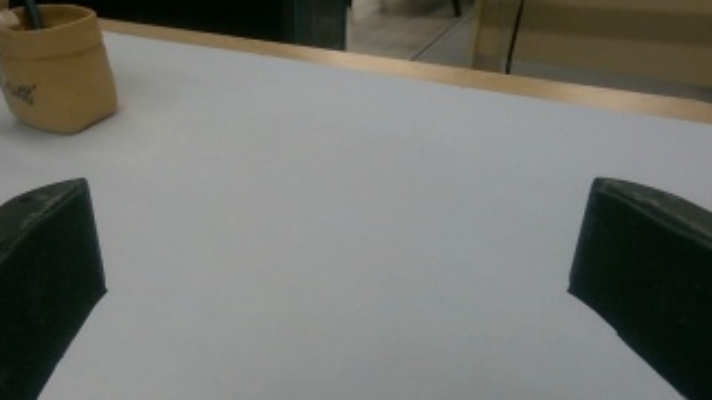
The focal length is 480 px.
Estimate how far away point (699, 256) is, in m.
0.058
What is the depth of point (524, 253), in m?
0.230
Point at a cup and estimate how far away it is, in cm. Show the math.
Pixel: (51, 60)
Edges: (1, 81), (106, 57)
Apparent size = sqrt((106 - 1)^2 + (81 - 57)^2) = 108 px
True size: about 7.6 cm
Distance from the camera = focal length * true size / apparent size = 480 * 7.6 / 108 = 33.8 cm
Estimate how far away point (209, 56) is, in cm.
49.3
